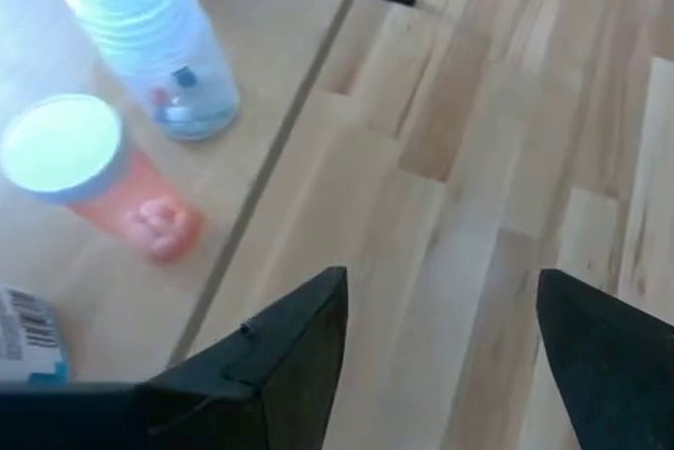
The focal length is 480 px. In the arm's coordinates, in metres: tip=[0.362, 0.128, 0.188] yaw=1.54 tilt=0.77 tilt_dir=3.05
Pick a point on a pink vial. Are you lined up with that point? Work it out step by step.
Pink vial: pixel (73, 160)
Going straight down, the gripper lands at: (408, 374)
Offset right in the image ~ -0.089 m
Offset up in the image ~ 0.029 m
Image right, in the arm's axes = (cos(yaw), sin(yaw)) = (cos(1.54), sin(1.54)) = (0.031, 1.000)
Image up, in the arm's axes = (-sin(yaw), cos(yaw)) = (-1.000, 0.031)
Move = offset right * image right + offset up * image up = -0.089 * (0.031, 1.000) + 0.029 * (-1.000, 0.031) = (-0.032, -0.088) m
Goal = tip + move = (0.362, 0.128) + (-0.032, -0.088) = (0.330, 0.040) m
Distance to move = sqrt((-0.032)**2 + (-0.088)**2) = 0.094 m
Lined up (within 0.02 m)? 0.094 >= 0.02, so no
